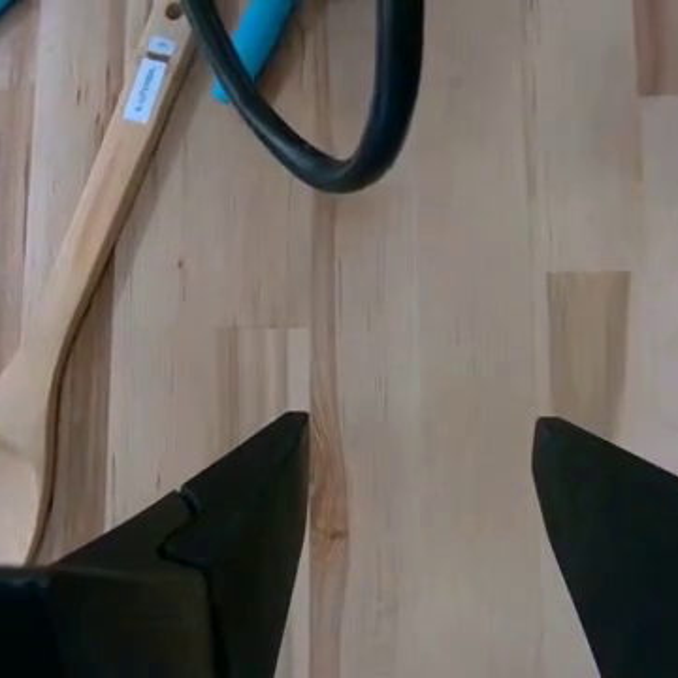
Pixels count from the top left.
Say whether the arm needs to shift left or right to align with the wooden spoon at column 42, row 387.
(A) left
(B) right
(A)
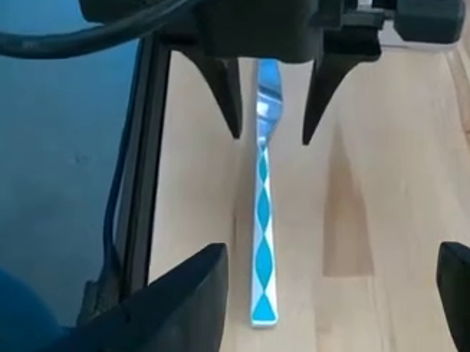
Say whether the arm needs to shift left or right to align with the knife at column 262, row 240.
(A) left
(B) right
(A)
